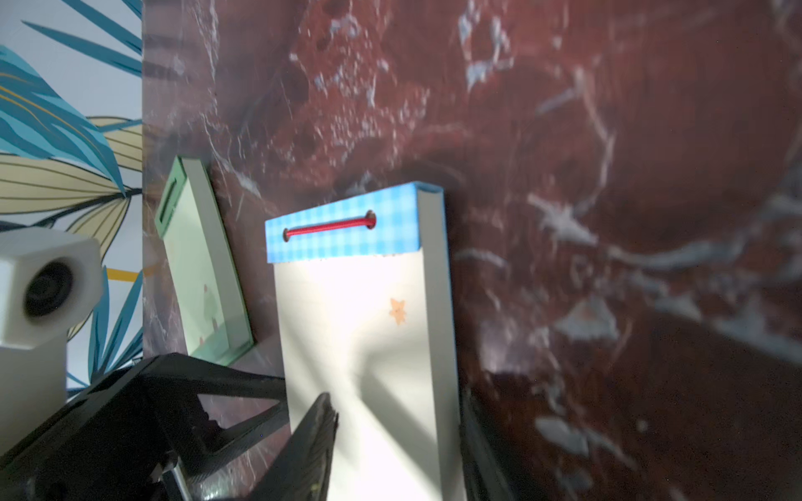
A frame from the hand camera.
Estimate the straight-line distance from the gripper tips to the blue header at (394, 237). No need to be exact. Tell me briefly.
Answer:
2 inches in a straight line.
Is the green page positioned less than 20 inches from the arm's fingertips?
Answer:
yes
